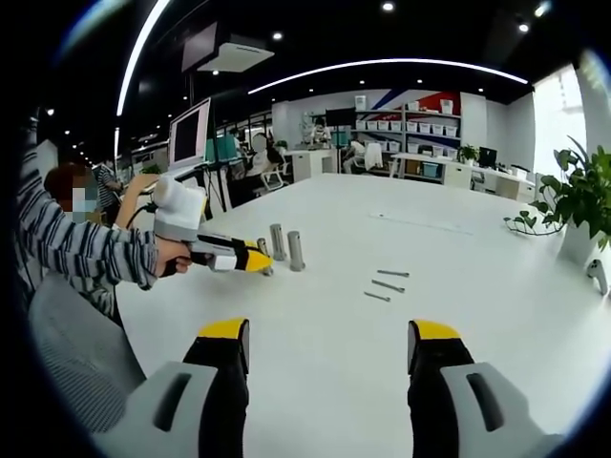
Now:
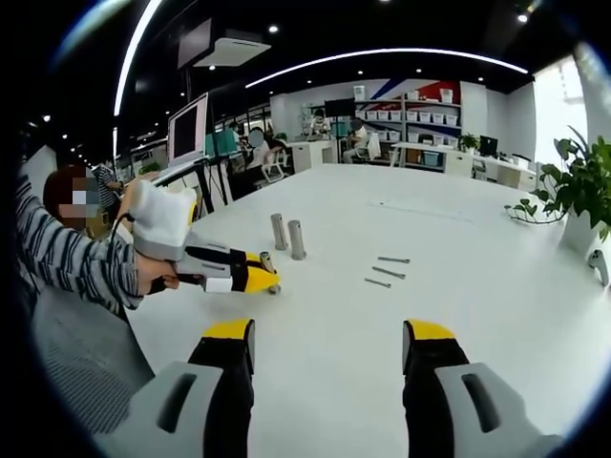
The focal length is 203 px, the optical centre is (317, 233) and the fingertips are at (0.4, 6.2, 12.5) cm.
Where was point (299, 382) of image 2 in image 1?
[295, 389]
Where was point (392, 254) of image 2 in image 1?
[392, 267]
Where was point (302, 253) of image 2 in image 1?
[300, 264]
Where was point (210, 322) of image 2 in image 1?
[205, 321]
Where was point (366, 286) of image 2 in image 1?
[365, 299]
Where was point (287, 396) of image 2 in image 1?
[283, 402]
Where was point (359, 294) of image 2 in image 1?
[358, 306]
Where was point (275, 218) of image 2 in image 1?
[274, 228]
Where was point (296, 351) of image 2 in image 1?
[292, 359]
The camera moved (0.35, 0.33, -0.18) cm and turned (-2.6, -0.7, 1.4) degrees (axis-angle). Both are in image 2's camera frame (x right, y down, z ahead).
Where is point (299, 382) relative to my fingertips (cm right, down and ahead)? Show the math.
Match in image 1: (295, 389)
Lens distortion: too large to triangulate
Depth by eye ≈ 15.2 cm
Right of the camera ≈ -1.8 cm
Down from the camera ≈ 14.0 cm
From the fingertips = (right, down, depth) - fingertips = (-1.8, 14.0, 15.2) - (0.4, 6.2, 12.5) = (-2.2, 7.8, 2.7) cm
Would the fingertips close on that exact spot? no
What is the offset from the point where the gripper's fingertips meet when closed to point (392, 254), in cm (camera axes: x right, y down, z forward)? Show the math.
Match in image 1: (392, 267)
Lens distortion: small
With the camera's turn undone = (392, 267) rotated by (2.6, 0.7, -1.4) degrees = (395, 256)
Shift in x = 395 - 392 = 3 px, too small to triangulate
Depth by eye ≈ 32.2 cm
Right of the camera ≈ 12.5 cm
Down from the camera ≈ 3.5 cm
From the fingertips = (right, down, depth) - fingertips = (12.5, 3.5, 32.2) - (0.4, 6.2, 12.5) = (12.1, -2.7, 19.7) cm
Would the fingertips close on that exact spot? no
